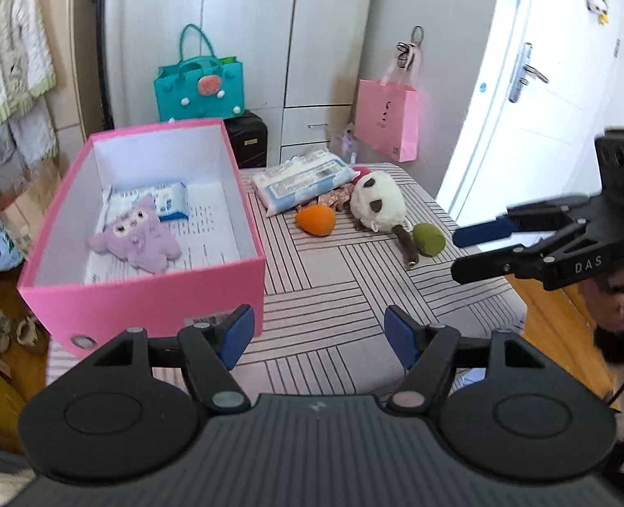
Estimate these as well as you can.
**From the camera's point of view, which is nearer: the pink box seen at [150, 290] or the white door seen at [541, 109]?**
pink box

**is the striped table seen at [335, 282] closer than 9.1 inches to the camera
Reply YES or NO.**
NO

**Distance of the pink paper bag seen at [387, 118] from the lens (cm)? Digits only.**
101.5

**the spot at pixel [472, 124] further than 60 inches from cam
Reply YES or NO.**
NO

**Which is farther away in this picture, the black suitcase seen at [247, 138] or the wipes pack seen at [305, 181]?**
black suitcase

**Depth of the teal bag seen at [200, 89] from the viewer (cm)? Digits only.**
81.6

